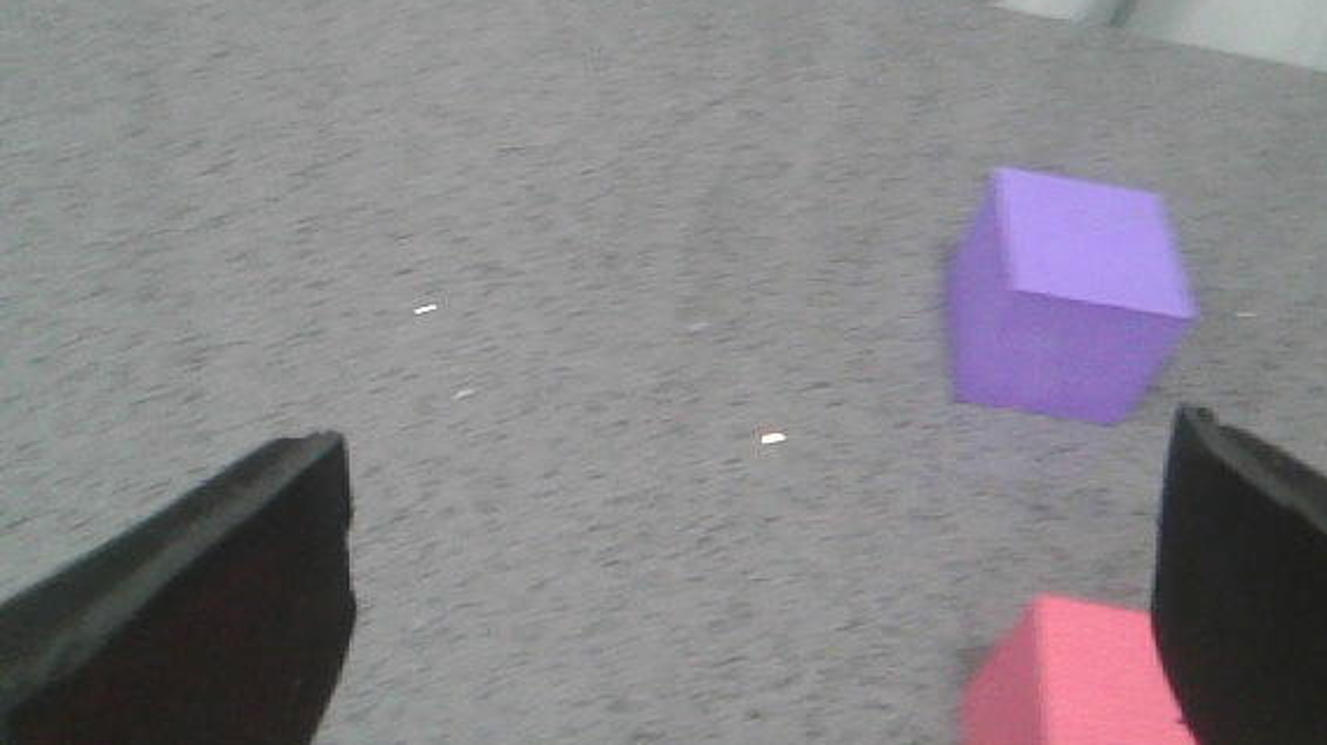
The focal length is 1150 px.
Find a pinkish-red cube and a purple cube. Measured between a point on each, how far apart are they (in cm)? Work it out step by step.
Pinkish-red cube: at (1079, 736), depth: about 26.8 cm
Purple cube: at (1070, 296), depth: about 36.9 cm
Offset across the image: about 10.0 cm
Depth offset = 36.9 - 26.8 = 10.1 cm
Total distance = sqrt(offset across the image^2 + depth offset^2) = sqrt(10.0^2 + 10.1^2) = 14.2 cm
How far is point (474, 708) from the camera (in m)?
0.303
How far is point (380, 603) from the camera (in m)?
0.318
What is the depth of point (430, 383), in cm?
37.2
